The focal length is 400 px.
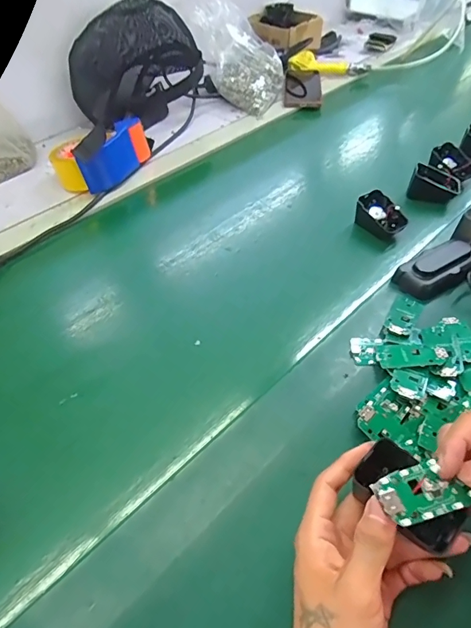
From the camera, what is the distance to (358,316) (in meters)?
0.449

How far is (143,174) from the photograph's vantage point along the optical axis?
68.6 cm

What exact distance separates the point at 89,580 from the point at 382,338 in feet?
1.137

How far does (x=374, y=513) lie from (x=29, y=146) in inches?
30.74

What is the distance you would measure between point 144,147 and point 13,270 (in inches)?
11.97

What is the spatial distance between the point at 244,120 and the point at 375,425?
26.49 inches

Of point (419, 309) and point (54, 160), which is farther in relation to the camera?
point (54, 160)

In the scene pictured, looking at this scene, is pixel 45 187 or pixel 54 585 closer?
pixel 54 585

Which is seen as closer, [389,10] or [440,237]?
[440,237]

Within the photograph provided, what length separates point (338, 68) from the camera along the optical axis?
942 millimetres

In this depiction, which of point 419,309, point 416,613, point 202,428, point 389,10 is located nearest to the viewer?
point 416,613

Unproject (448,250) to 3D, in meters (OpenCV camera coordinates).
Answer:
(0.256, -0.074, 0.491)

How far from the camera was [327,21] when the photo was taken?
3.943 ft

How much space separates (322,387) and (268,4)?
104.1 cm

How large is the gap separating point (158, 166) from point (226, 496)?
573 mm

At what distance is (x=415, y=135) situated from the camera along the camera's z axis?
101.3 cm

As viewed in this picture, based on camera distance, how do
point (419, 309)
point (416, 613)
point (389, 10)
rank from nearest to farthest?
1. point (416, 613)
2. point (419, 309)
3. point (389, 10)

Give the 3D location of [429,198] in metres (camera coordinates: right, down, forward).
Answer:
(0.286, -0.168, 0.605)

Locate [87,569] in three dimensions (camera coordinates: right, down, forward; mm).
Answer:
(-112, 194, 288)

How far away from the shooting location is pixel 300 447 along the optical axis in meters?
0.353

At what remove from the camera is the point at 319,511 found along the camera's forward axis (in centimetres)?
26.3

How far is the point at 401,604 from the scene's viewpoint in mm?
285

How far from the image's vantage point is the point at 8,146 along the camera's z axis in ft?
2.203
